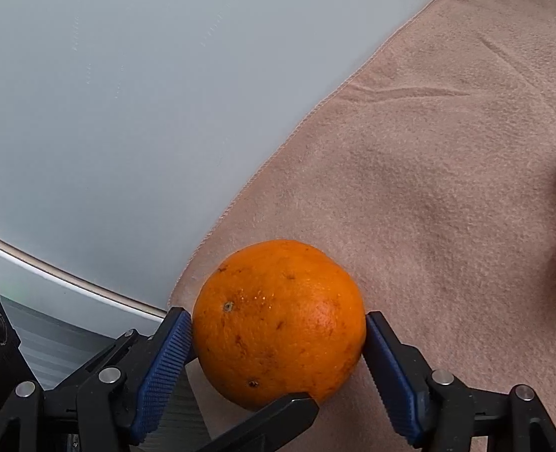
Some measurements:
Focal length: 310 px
Prompt: Where along the depth axis is the spot at pixel (350,16), counting from the camera (cm)? No need to be exact. Write numbers in words.
Response: nineteen centimetres

Prompt: Need depth of the spot at pixel (414,132) from the camera. Report lengths in cm. No need to be exact. Write numbers in words.
Response: seventeen centimetres

Prompt: What depth would a depth sensor at the camera report for the spot at pixel (208,427) (cm)? No need to be exact. Write numbers in words.
Response: sixteen centimetres

Prompt: What's the camera depth reading for the spot at pixel (315,375) (cm)? No need to be exact. Write numbers in words.
Response: nine centimetres

Prompt: Determine the distance from the spot at pixel (208,427) to the spot at pixel (414,132). Report lengths in cm. No need to be exact. Write numbers in words.
Response: twenty-two centimetres

Prompt: the camera and the spot at pixel (151,31) more than 8.8 centimetres apart? (Y/N)
Response: Y

